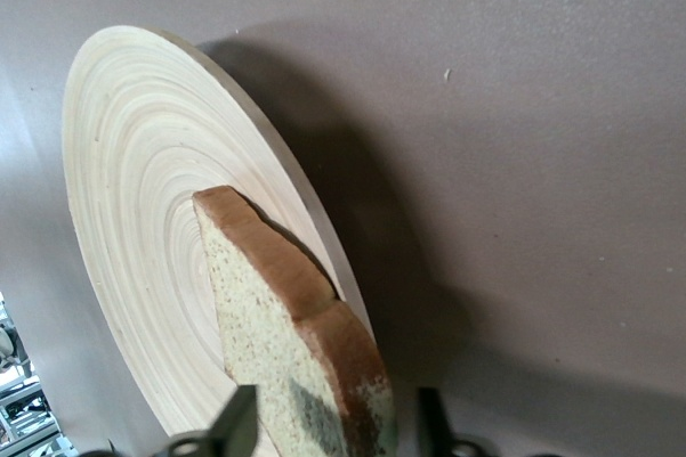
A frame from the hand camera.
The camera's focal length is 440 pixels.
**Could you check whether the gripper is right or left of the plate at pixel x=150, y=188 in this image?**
right

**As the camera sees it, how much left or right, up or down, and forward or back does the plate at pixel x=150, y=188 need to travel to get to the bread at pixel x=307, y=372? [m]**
0.116 m to the right, 0.076 m down, 0.131 m back

